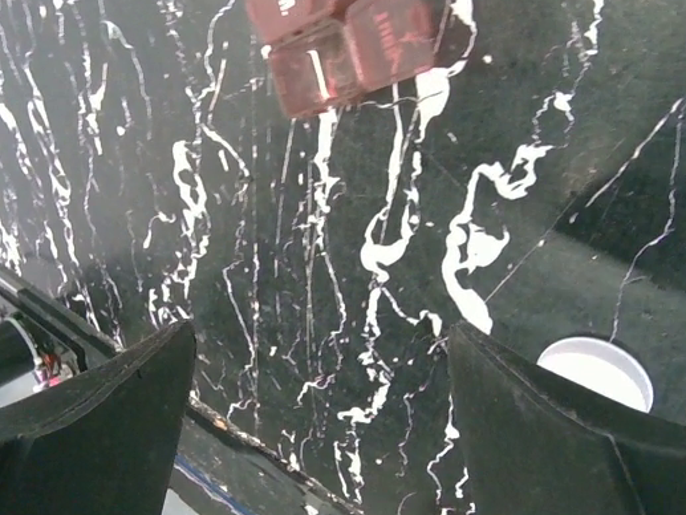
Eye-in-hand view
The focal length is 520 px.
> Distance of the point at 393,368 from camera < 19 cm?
No
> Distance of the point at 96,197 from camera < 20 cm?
No
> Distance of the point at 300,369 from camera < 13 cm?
No
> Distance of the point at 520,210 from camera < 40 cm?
Yes
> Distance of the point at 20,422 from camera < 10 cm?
Yes
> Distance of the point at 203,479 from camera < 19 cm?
No
